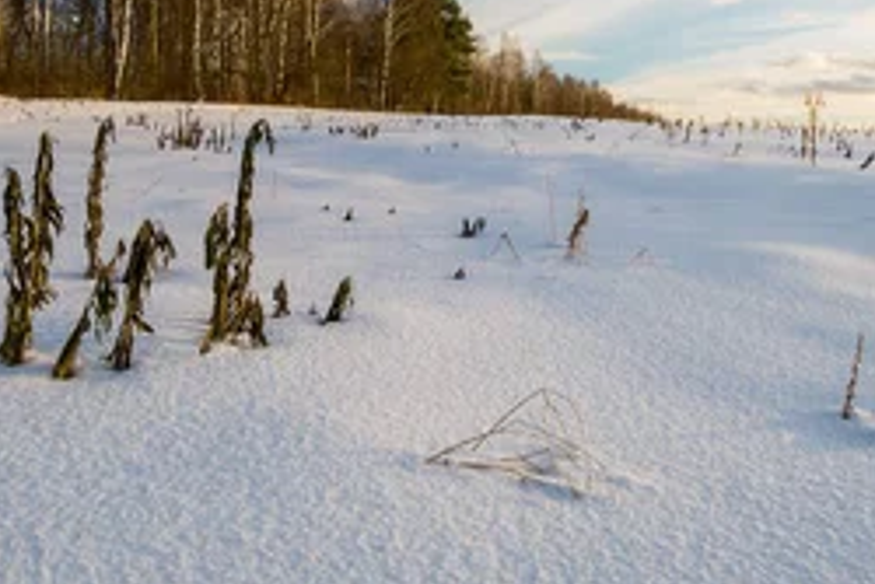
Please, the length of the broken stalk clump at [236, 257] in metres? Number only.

0.55

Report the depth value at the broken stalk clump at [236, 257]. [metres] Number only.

2.55

